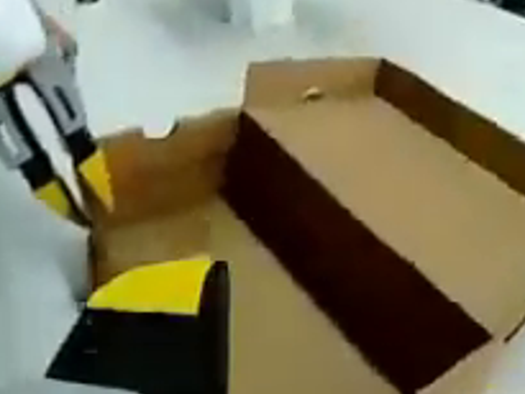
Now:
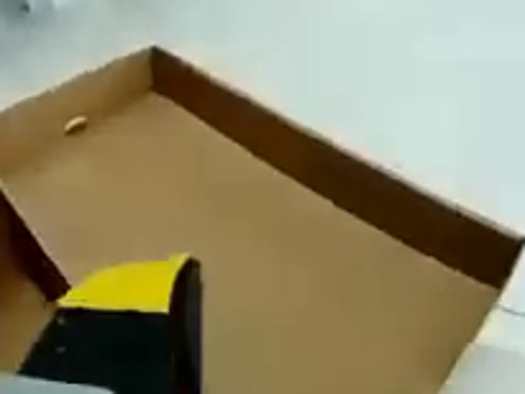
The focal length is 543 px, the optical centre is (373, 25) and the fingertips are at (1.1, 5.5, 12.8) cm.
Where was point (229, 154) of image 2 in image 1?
[431, 142]
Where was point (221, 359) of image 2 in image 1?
[427, 242]
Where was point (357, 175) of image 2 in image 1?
out of view
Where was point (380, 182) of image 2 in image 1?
out of view
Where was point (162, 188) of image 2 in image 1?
[384, 145]
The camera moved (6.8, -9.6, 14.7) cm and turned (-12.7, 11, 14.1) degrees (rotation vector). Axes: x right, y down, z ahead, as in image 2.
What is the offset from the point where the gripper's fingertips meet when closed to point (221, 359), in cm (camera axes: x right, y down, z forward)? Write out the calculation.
Same point in image 1: (427, 242)
Lens distortion: too large to triangulate
Estimated depth ≈ 20.9 cm
Right of the camera ≈ -7.0 cm
Down from the camera ≈ 15.5 cm
From the fingertips = (right, down, depth) - fingertips = (-7.0, 15.5, 20.9) - (1.1, 5.5, 12.8) = (-8.1, 10.0, 8.1) cm
Would the fingertips close on that exact spot? no
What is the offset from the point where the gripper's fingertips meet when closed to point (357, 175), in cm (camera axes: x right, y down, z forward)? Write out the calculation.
Same point in image 1: out of view, so can't triangulate
Estimated depth ≈ 29.7 cm
Right of the camera ≈ -0.9 cm
Down from the camera ≈ 8.5 cm
From the fingertips = (right, down, depth) - fingertips = (-0.9, 8.5, 29.7) - (1.1, 5.5, 12.8) = (-2.0, 3.0, 16.9) cm
Would the fingertips close on that exact spot? no
